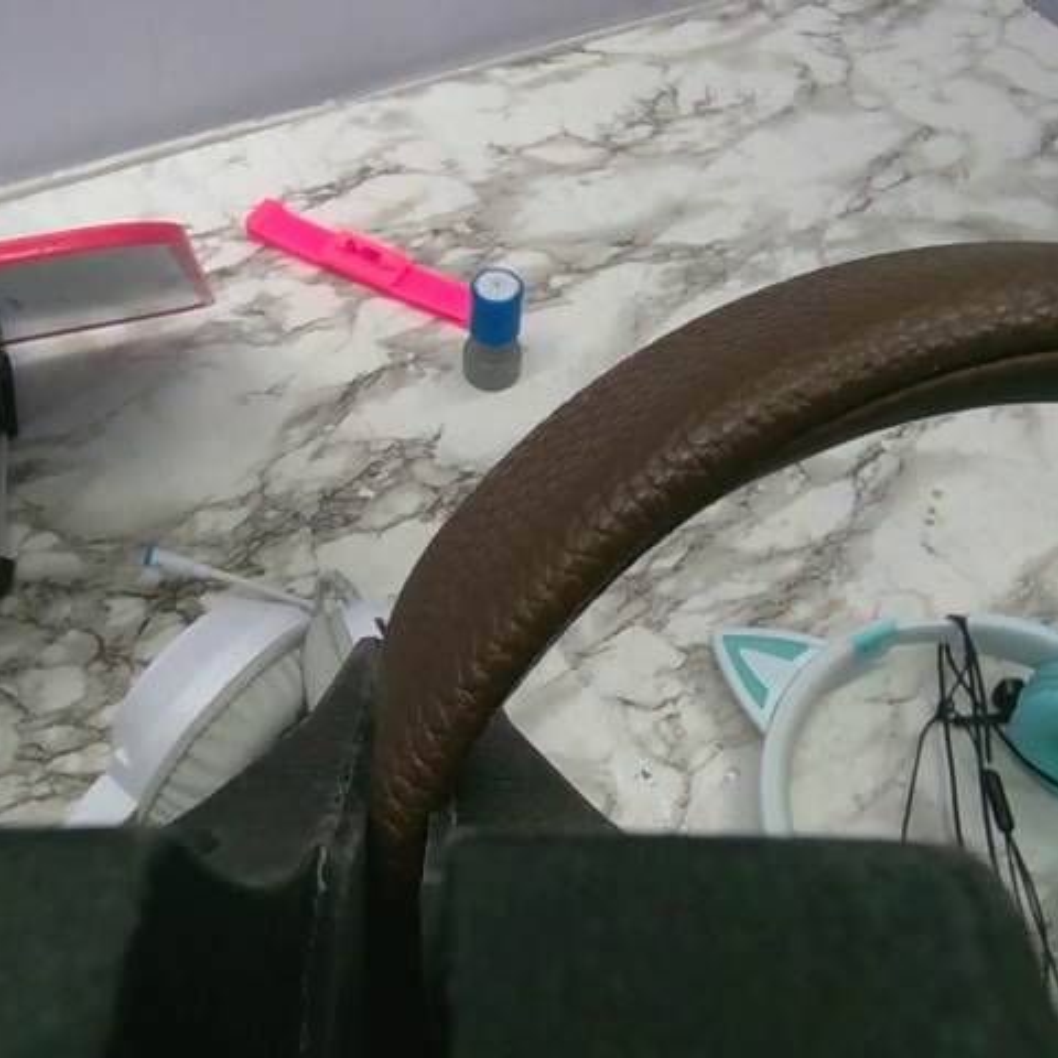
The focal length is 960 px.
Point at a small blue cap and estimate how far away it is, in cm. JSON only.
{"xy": [494, 285], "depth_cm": 48.2}
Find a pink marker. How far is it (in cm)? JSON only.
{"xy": [338, 252], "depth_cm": 56.8}
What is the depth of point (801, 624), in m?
0.458
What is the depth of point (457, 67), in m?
0.685
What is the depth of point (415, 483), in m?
0.495
